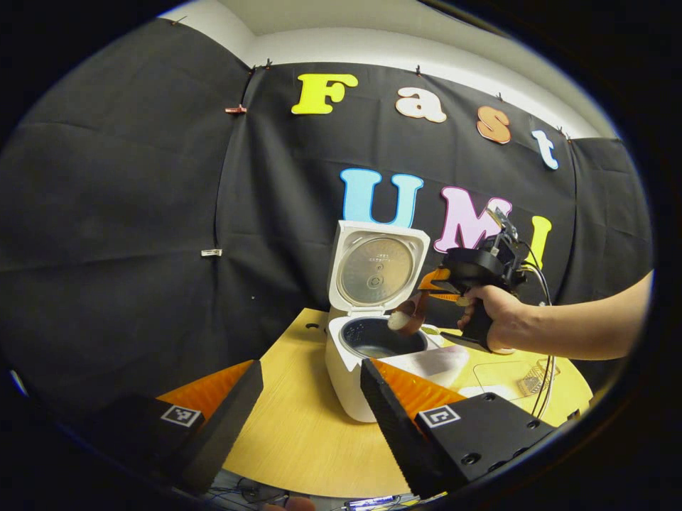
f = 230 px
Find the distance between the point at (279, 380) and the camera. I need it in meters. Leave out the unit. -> 0.433
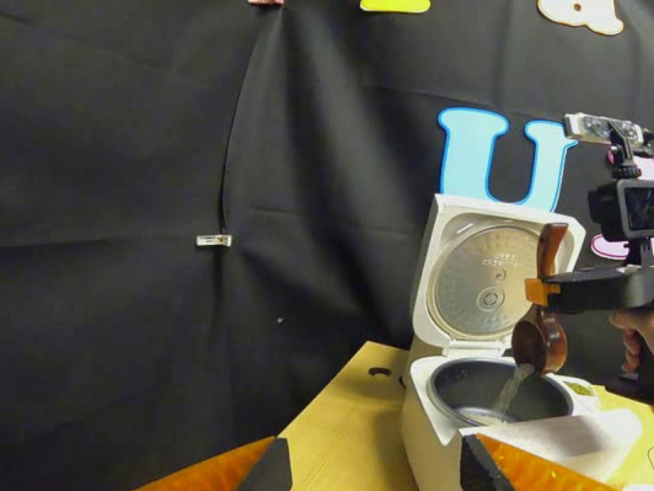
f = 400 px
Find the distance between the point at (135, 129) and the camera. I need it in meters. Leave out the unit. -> 0.691
